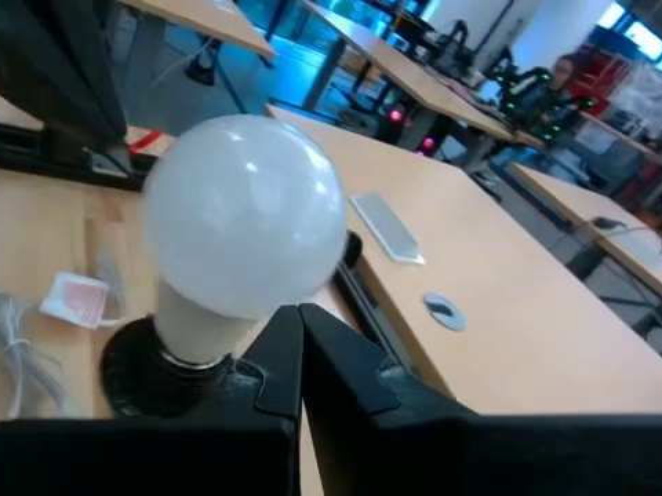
With a barrier placed midway between the small paper tag at [73, 303] and the lightbulb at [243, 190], which side of it in the image, left or right, would the arm reach to grab the lightbulb?
1: right
2: left

1

If the small paper tag at [73, 303] were shoved to the left across the picture, would it head toward the edge or the middle?
1: the edge
2: the middle

1

When a scanner sweeps this picture from top to bottom, does it reach the lightbulb earlier than the small paper tag at [73, 303]?
1: yes
2: no

1

If objects in the photo were listed from top to bottom, which of the small paper tag at [73, 303] or the lightbulb would come earlier?
1: the small paper tag
2: the lightbulb

2

